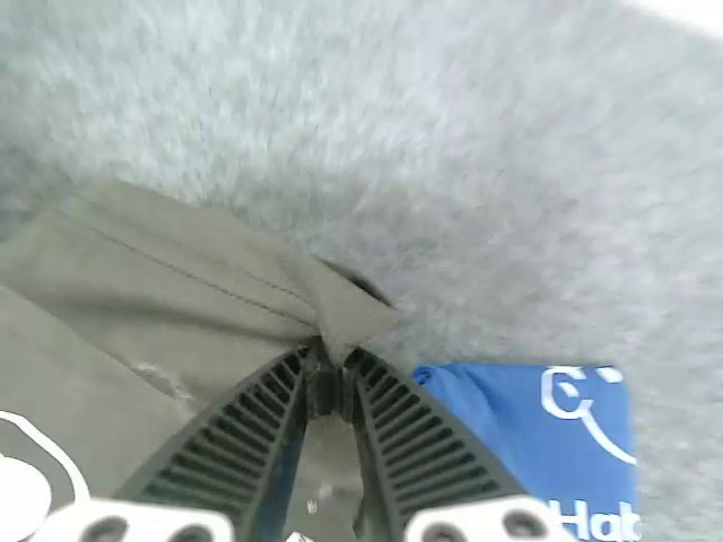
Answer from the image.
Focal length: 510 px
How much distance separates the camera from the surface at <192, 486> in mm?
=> 66
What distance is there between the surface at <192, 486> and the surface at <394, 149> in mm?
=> 255
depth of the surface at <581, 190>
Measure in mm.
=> 315
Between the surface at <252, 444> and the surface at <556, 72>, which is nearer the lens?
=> surface at <252, 444>
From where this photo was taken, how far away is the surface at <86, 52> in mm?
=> 275
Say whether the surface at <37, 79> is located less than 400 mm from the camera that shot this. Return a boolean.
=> true
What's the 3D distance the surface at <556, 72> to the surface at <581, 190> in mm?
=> 77
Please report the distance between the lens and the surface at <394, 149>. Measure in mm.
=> 298
